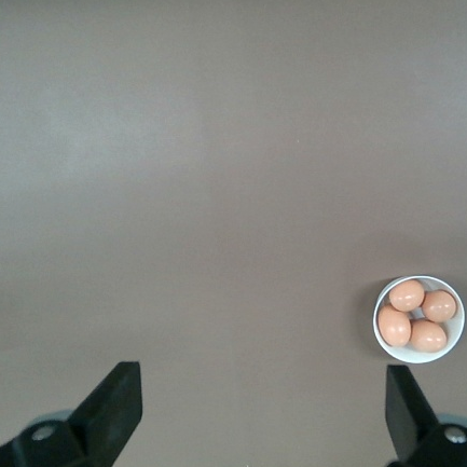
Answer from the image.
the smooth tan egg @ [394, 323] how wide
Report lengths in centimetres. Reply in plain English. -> Close to 4.2 centimetres.
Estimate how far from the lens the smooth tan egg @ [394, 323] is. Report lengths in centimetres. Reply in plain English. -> Around 54.1 centimetres.
